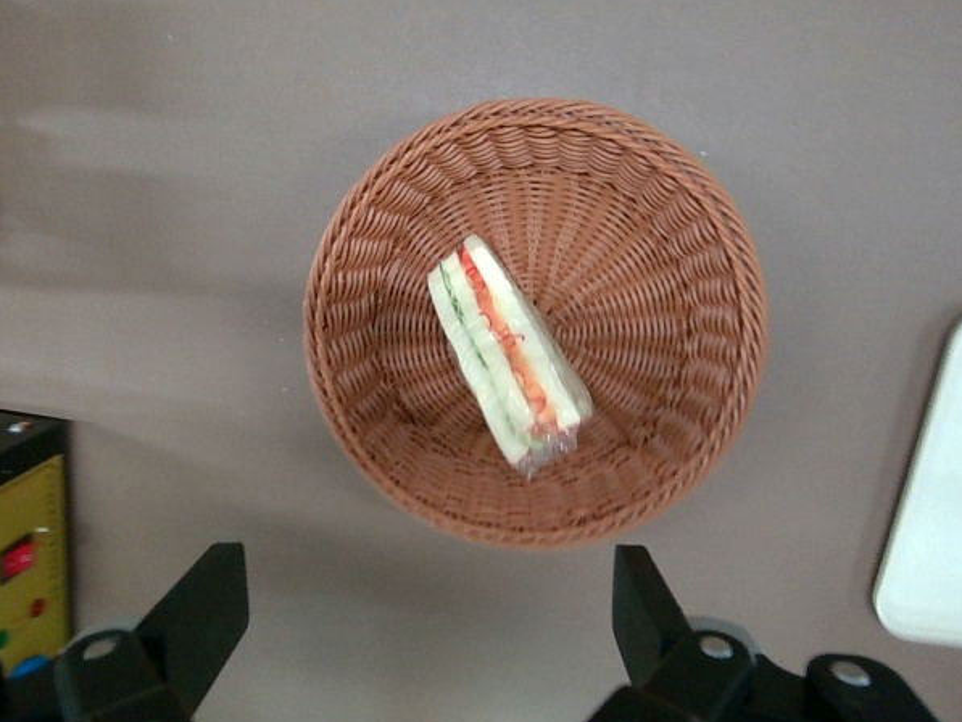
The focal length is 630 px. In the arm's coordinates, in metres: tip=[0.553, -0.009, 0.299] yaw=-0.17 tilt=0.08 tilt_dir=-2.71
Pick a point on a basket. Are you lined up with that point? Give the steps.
Basket: pixel (695, 281)
Spot straight below the gripper: (481, 370)
Error right in the image ≈ 0.139 m
Error up in the image ≈ 0.043 m
Image right, in the arm's axes = (cos(yaw), sin(yaw)) = (cos(-0.17), sin(-0.17)) = (0.986, -0.169)
Image up, in the arm's axes = (-sin(yaw), cos(yaw)) = (0.169, 0.986)
Move = error right · image right + error up · image up = 0.139 · (0.986, -0.169) + 0.043 · (0.169, 0.986) = (0.144, 0.019) m
New position = tip + move = (0.553, -0.009) + (0.144, 0.019) = (0.697, 0.010) m
Distance to move = √(0.144² + 0.019²) = 0.145 m
Lined up (within 0.02 m)? 0.145 ≥ 0.02, so no
